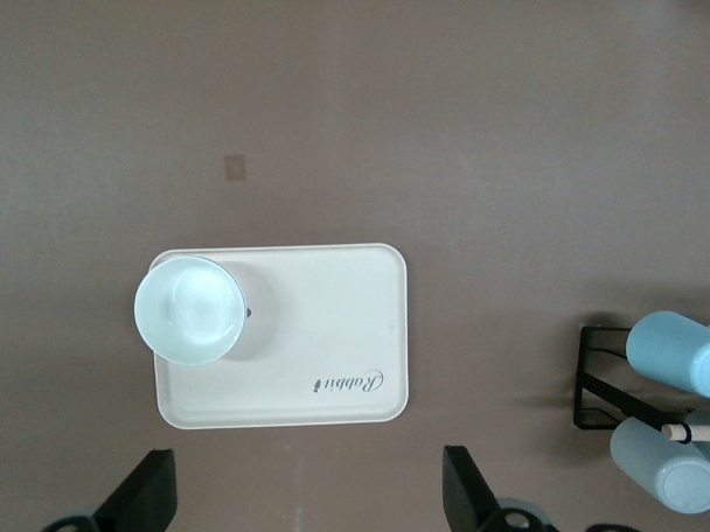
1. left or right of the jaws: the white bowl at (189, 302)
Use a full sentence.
The white bowl lies to the gripper's left.
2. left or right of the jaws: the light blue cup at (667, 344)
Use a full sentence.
The light blue cup at (667, 344) lies to the gripper's right.
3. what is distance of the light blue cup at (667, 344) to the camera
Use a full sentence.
The estimated depth of the light blue cup at (667, 344) from the camera is 44.0 centimeters.
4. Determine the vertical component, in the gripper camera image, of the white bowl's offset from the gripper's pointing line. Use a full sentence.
In gripper coordinates, the vertical delta from the gripper's pointing axis to the white bowl is 0.9 centimeters up.
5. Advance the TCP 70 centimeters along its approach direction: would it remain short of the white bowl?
No
